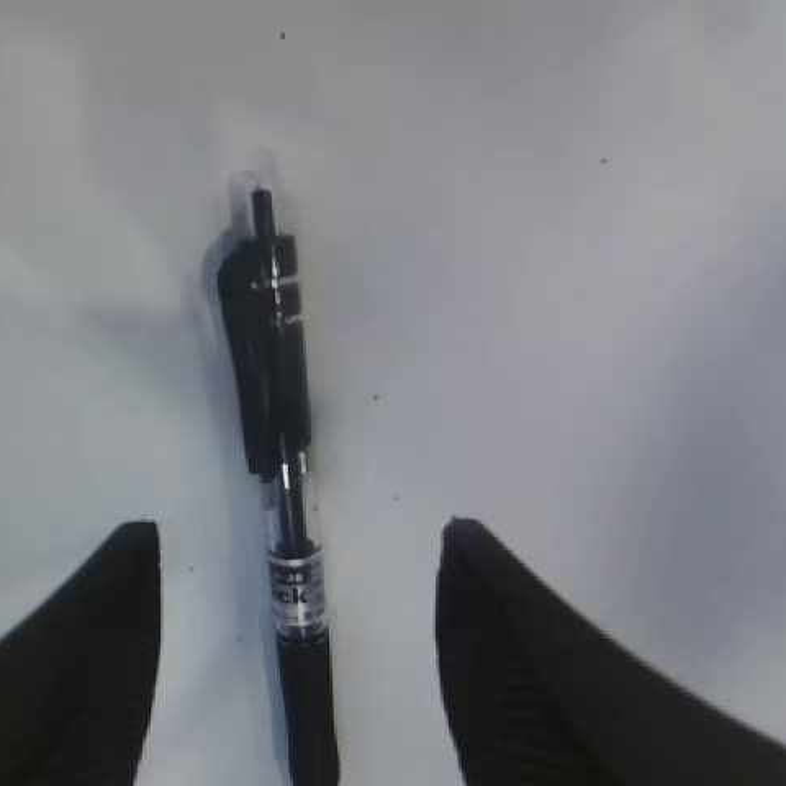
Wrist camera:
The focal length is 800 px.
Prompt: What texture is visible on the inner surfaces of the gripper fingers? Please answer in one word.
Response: Ridged

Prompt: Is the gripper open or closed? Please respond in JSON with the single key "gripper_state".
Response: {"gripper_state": "open"}

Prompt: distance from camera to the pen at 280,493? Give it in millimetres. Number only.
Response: 165

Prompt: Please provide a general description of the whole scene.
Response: A black retractable pen with a transparent section lies on a pale surface marked with a few small dark specks. Two dark gripper fingers enter from the lower left and lower right, on either side of the pen. Soft shadows fall across the surface.

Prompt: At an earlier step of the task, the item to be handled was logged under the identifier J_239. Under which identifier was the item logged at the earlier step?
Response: Identifier J_239

